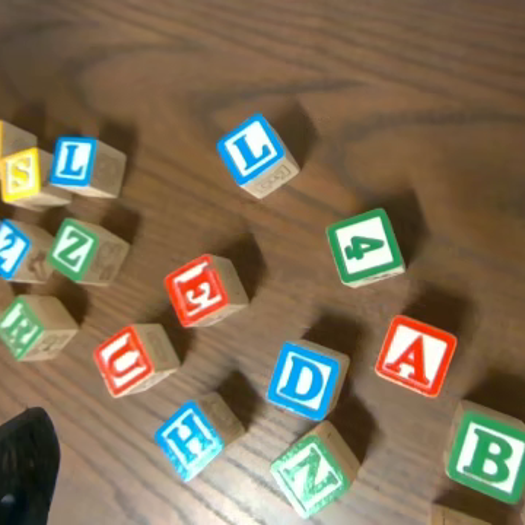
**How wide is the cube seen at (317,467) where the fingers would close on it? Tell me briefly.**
roughly 39 mm

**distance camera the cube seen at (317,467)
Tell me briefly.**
Looks like 222 mm.

